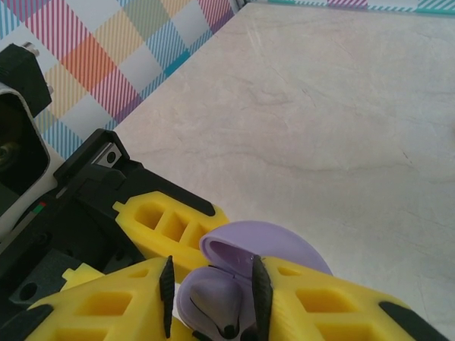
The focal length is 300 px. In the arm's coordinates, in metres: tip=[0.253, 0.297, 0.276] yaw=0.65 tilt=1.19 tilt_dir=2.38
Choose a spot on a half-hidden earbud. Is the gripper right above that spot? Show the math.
Half-hidden earbud: at (217, 297)
Going straight down, the gripper lands at: (221, 279)
Gap right in the picture ~ -0.001 m
Gap up in the picture ~ -0.005 m
Picture right, in the arm's axes = (cos(yaw), sin(yaw)) = (cos(0.65), sin(0.65)) = (0.796, 0.605)
Picture up, in the arm's axes = (-sin(yaw), cos(yaw)) = (-0.605, 0.796)
Move = gap right * picture right + gap up * picture up = -0.001 * (0.796, 0.605) + (-0.005) * (-0.605, 0.796) = (0.002, -0.005) m
Goal = tip + move = (0.253, 0.297) + (0.002, -0.005) = (0.255, 0.292) m
Length of the move = sqrt(0.002**2 + (-0.005)**2) = 0.005 m
Lined up (within 0.02 m)? 0.005 < 0.02, so yes
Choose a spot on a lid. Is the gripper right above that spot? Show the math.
Lid: at (229, 246)
Going straight down, the gripper lands at: (221, 279)
Gap right in the picture ~ 0.004 m
Gap up in the picture ~ 0.009 m
Picture right, in the arm's axes = (cos(yaw), sin(yaw)) = (cos(0.65), sin(0.65)) = (0.796, 0.605)
Picture up, in the arm's axes = (-sin(yaw), cos(yaw)) = (-0.605, 0.796)
Move = gap right * picture right + gap up * picture up = 0.004 * (0.796, 0.605) + 0.009 * (-0.605, 0.796) = (-0.002, 0.010) m
Goal = tip + move = (0.253, 0.297) + (-0.002, 0.010) = (0.251, 0.307) m
Length of the move = sqrt((-0.002)**2 + 0.010**2) = 0.010 m
Lined up (within 0.02 m)? 0.010 < 0.02, so yes
